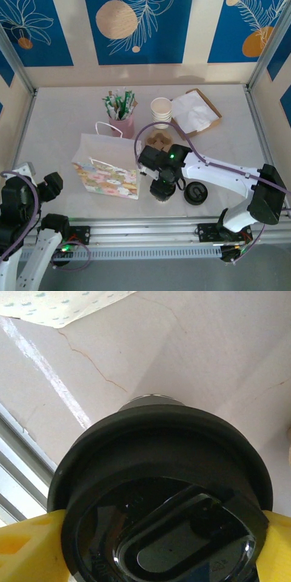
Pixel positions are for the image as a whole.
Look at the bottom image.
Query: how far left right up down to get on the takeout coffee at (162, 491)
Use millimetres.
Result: left 1 mm; up 22 mm
